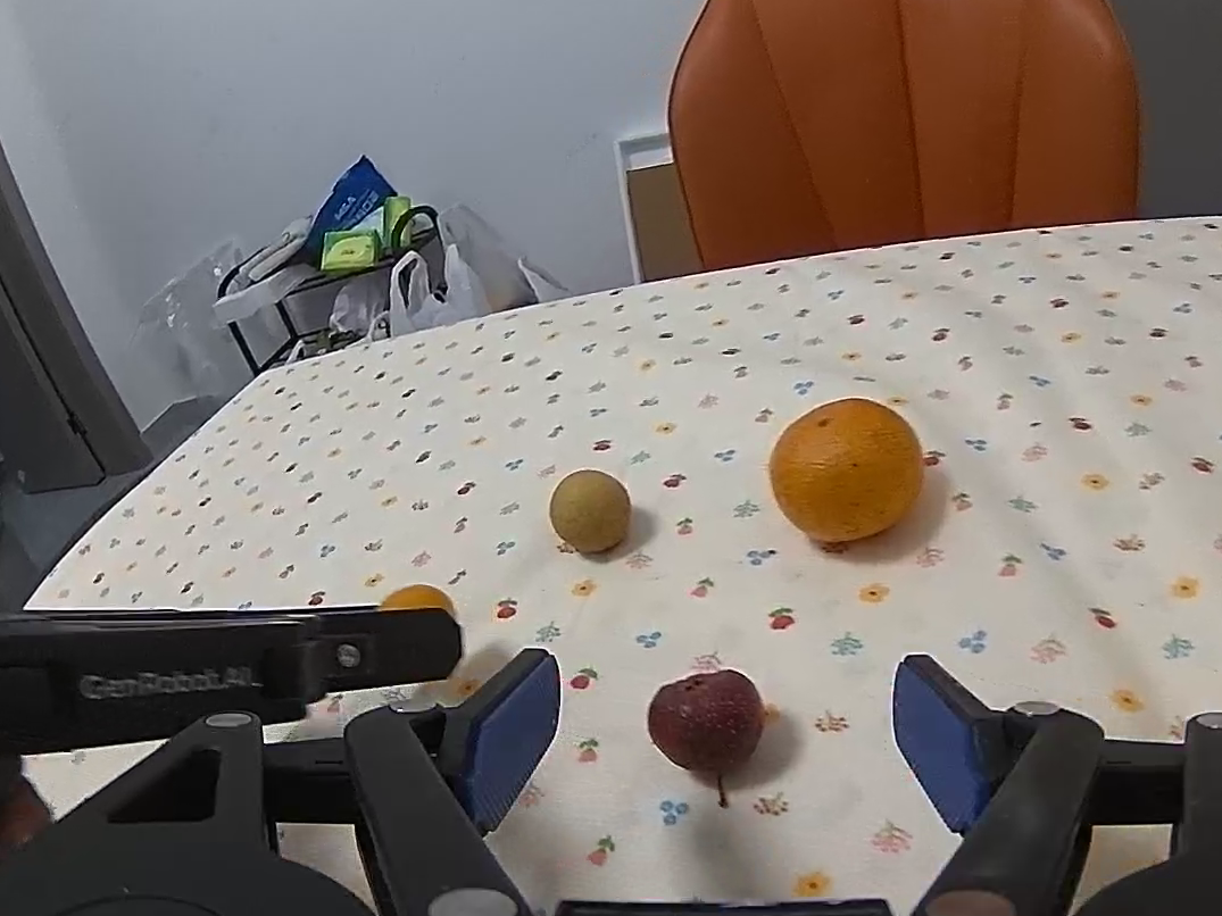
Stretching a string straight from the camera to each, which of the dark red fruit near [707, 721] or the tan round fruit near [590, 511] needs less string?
The dark red fruit
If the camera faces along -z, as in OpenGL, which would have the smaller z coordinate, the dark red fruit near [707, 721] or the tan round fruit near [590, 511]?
The tan round fruit
